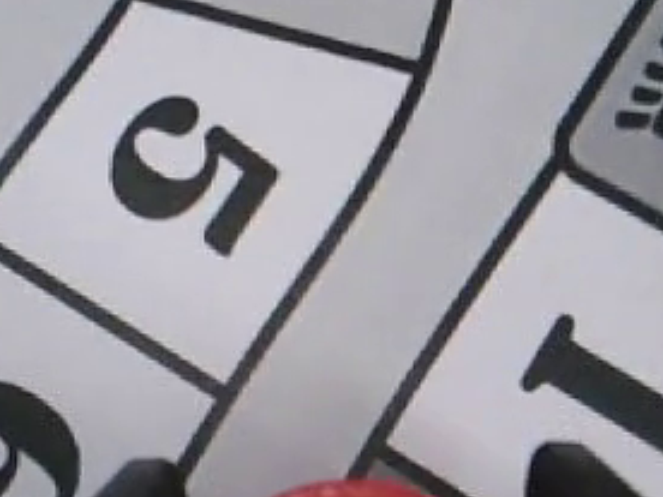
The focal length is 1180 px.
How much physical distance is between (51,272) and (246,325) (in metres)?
0.028

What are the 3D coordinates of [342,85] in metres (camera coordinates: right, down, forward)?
(0.002, -0.023, 0.169)

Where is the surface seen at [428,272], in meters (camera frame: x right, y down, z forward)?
(0.013, 0.003, 0.163)

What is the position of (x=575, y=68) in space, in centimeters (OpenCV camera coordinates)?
(3.4, -2.5, 16.9)

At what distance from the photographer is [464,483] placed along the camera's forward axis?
6.15 inches

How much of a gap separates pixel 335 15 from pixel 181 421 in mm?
62

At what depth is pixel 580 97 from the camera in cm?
16.8

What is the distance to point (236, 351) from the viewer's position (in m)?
0.161

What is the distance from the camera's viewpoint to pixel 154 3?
0.568ft

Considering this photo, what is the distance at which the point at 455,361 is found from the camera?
0.160 metres

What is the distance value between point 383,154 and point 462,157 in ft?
0.036

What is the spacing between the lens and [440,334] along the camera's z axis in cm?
16.1

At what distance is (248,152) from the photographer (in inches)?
6.60

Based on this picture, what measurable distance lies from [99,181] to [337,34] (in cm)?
4.0

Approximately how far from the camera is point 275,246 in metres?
0.164

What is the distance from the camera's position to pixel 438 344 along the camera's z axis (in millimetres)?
161
